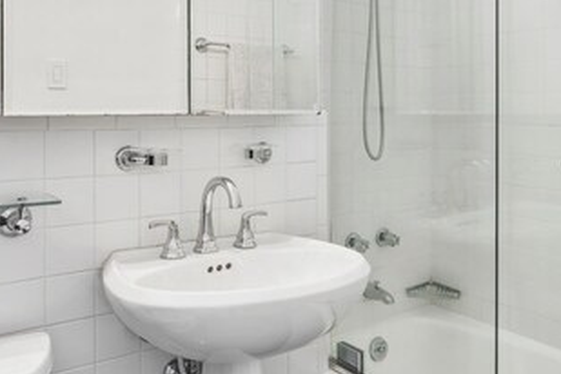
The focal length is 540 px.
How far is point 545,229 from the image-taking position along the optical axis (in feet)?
4.13

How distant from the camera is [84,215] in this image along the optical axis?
128cm

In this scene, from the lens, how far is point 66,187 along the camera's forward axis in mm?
1247

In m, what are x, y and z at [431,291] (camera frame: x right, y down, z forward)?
(0.46, 0.31, 1.69)

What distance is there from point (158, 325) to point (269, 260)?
1.33 feet

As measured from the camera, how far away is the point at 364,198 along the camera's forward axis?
69.1 inches

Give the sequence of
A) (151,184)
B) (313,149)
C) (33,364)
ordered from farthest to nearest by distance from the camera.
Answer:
(313,149)
(151,184)
(33,364)

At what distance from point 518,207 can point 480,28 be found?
470 mm

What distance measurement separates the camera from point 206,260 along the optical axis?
1.35 m

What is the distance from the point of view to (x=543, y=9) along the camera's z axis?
3.95ft

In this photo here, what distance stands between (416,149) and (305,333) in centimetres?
72

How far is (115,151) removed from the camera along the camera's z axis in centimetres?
130

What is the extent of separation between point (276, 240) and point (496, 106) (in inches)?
26.6

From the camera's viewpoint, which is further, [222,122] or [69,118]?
[222,122]

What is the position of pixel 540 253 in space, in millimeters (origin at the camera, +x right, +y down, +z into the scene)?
(607, 149, 1277)

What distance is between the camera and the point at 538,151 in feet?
4.08

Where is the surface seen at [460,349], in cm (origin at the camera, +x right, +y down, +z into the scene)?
(49, 43, 154)

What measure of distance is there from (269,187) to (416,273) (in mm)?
538

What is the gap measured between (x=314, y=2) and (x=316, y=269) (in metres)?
0.78

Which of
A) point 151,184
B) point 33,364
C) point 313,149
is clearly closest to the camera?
point 33,364

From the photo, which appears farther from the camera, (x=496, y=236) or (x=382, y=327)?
(x=382, y=327)

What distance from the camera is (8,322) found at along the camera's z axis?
122cm

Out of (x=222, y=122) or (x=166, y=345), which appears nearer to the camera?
(x=166, y=345)
